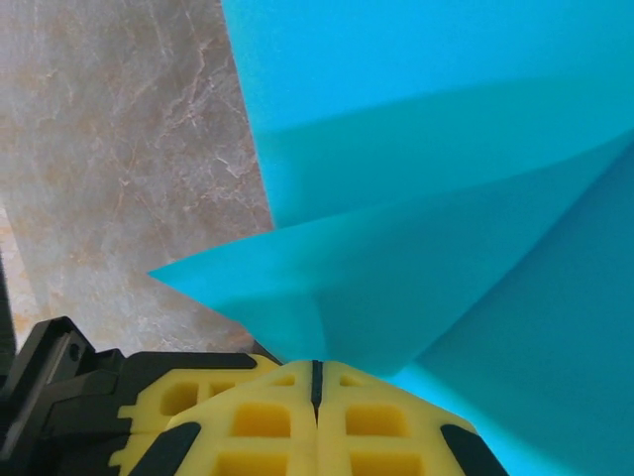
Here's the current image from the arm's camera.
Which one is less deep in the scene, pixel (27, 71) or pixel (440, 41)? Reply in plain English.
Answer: It's pixel (440, 41).
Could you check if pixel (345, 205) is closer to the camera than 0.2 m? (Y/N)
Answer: Y.
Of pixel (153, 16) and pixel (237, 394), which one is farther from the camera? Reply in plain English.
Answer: Pixel (153, 16) is more distant.
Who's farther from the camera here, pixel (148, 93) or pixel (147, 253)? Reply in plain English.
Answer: Pixel (147, 253) is the more distant one.
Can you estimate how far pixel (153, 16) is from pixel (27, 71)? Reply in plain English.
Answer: It comes to 0.195 m.
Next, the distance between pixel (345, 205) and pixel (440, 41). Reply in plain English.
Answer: It's about 0.040 m.
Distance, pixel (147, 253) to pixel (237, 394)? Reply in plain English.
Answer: Roughly 0.151 m in a straight line.
